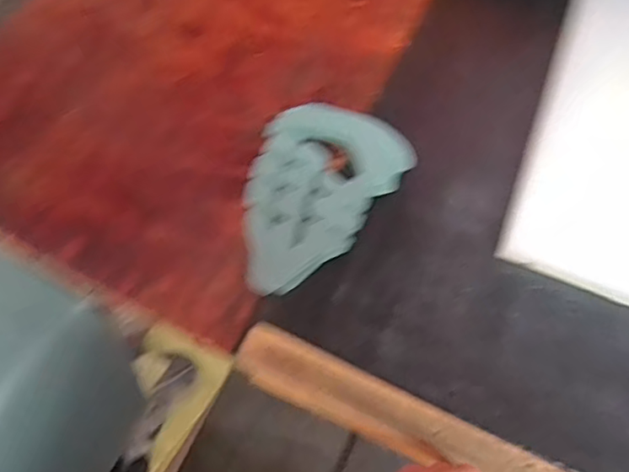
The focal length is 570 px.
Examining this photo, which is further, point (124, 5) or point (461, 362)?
point (124, 5)

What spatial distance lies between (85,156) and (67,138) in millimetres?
33

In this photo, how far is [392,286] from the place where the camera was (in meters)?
0.49

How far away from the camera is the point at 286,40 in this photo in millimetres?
635

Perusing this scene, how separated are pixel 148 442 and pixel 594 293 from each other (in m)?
0.91

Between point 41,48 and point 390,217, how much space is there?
0.42m

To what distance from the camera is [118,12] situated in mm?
656

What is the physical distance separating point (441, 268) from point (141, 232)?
0.27m

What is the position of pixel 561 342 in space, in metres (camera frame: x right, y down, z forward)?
(0.207, 0.089, 0.478)

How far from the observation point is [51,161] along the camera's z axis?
1.852 feet

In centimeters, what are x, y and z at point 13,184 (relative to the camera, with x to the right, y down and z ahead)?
(-29.0, -5.0, 55.0)

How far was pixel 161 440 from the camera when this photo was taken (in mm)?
1138

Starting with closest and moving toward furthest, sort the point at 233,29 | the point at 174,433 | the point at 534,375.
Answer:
1. the point at 534,375
2. the point at 233,29
3. the point at 174,433

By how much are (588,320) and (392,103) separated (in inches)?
11.02

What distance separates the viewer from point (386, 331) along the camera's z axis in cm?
49.0

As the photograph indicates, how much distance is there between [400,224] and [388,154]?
2.80 inches

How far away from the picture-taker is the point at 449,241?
51.6 cm

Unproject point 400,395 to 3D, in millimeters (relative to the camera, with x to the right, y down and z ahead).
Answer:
(65, 122, 436)

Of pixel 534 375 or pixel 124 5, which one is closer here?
pixel 534 375

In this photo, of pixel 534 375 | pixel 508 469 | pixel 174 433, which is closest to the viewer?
pixel 508 469

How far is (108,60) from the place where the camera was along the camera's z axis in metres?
0.63

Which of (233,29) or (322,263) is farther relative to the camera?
(233,29)

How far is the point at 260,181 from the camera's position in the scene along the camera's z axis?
0.54m
